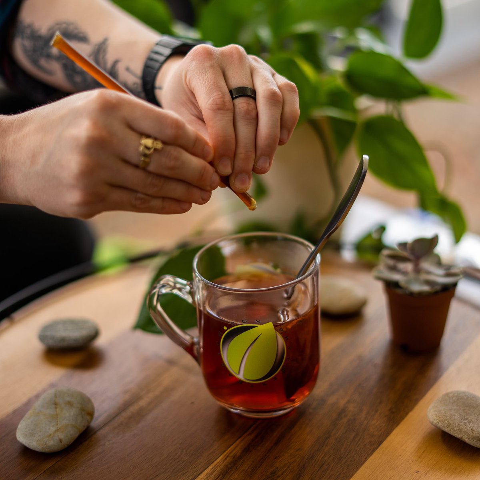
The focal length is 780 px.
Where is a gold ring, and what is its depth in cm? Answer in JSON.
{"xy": [148, 149], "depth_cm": 44.1}
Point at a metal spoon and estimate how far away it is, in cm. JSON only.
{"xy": [339, 213], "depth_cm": 50.6}
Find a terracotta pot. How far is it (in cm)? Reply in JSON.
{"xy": [418, 318], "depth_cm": 57.3}
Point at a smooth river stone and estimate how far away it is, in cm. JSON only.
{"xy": [55, 419], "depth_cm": 52.0}
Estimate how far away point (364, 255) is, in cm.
72.8
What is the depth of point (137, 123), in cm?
44.0
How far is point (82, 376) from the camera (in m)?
0.581
